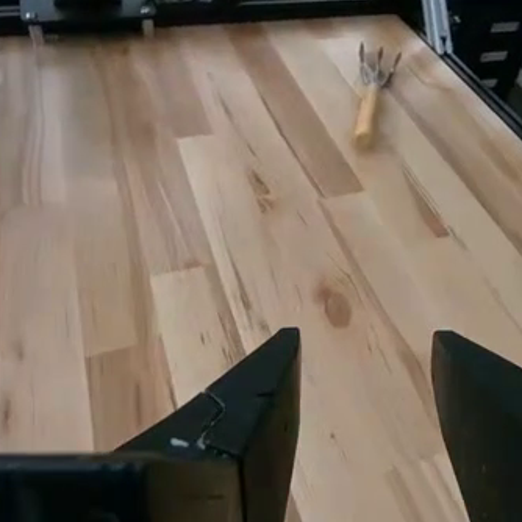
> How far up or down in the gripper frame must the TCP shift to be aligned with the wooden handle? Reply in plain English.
In the gripper's own frame, the wooden handle's up/down displacement from the approach line is 47 mm up.
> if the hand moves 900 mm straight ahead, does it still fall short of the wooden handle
no
